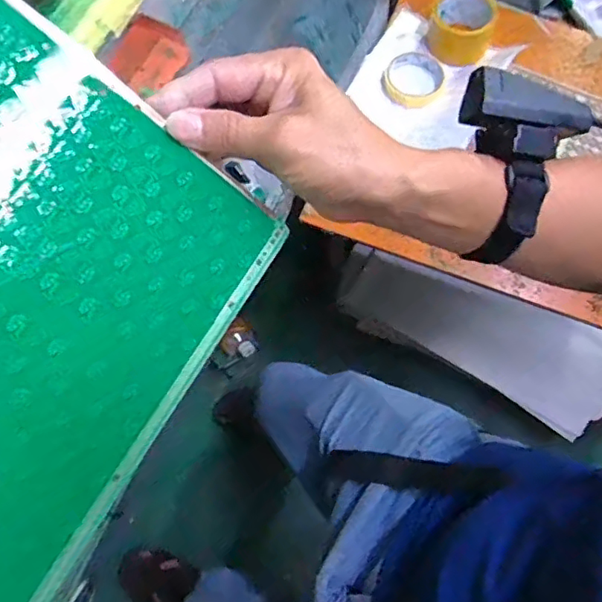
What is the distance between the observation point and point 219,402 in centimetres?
135.9

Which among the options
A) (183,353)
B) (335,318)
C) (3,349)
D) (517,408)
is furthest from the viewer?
(335,318)

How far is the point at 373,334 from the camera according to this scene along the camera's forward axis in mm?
1257

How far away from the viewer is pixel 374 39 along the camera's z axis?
0.803 metres

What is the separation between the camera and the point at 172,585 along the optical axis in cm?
120.7

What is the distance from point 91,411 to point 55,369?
26mm

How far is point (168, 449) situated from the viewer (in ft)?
4.306

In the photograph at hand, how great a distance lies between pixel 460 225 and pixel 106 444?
0.219 meters

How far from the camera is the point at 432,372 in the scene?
1.230 m

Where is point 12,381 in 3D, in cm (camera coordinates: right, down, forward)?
(-12.9, 3.6, 27.2)

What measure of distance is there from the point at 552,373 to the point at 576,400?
68mm

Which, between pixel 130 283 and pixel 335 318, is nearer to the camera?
pixel 130 283

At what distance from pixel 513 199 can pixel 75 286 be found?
0.236m

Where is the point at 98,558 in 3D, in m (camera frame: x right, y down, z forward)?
(-0.392, 0.503, 1.173)

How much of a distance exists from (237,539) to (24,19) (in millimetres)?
1224

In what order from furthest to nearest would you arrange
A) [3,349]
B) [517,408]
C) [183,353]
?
[517,408] → [183,353] → [3,349]

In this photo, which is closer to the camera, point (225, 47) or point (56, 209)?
point (56, 209)

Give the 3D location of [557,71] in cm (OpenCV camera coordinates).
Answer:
(39.9, -35.6, 86.5)

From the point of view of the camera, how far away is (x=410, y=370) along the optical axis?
1250mm

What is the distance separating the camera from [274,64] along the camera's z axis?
29.4 cm

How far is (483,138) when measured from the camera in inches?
13.21

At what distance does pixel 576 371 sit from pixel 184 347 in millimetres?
1027
